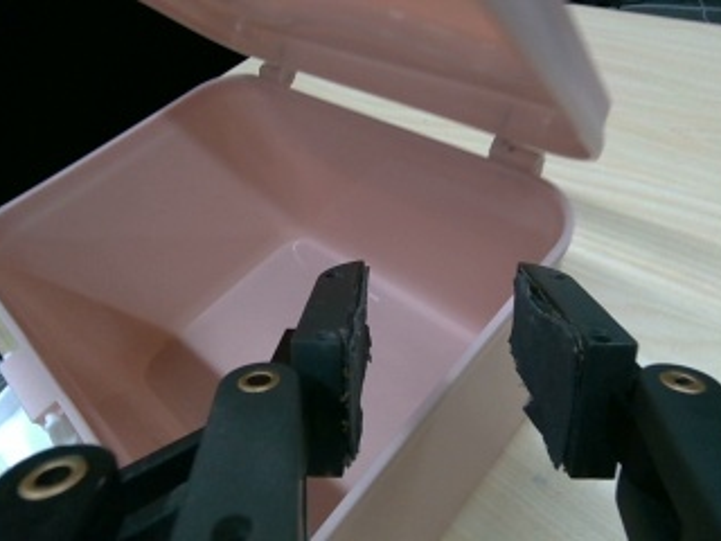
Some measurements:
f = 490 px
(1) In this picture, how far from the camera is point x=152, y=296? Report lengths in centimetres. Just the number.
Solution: 30.1
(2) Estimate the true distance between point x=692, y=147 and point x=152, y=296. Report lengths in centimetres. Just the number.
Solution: 37.8
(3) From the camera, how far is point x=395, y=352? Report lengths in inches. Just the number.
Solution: 11.2
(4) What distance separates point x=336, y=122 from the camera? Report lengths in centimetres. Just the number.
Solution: 24.4
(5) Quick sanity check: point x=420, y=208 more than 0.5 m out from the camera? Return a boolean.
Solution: False
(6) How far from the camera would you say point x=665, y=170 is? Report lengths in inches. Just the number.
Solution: 12.8
